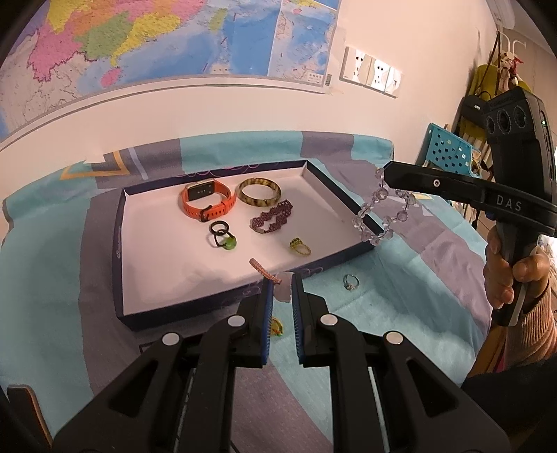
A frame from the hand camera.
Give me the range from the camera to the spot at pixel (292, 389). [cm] 13 cm
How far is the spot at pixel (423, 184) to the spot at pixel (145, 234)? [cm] 28 cm
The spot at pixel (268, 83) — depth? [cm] 34 cm
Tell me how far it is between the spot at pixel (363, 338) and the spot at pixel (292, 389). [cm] 11 cm
